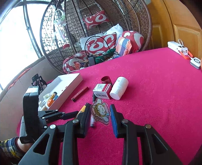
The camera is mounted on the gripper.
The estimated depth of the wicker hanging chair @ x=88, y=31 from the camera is 89.9 cm.
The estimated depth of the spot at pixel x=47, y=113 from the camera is 17.5 cm.
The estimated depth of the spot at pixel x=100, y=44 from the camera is 78.5 cm.
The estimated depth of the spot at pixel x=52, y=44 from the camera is 64.1 cm.
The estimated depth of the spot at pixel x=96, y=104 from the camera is 12.1 cm.
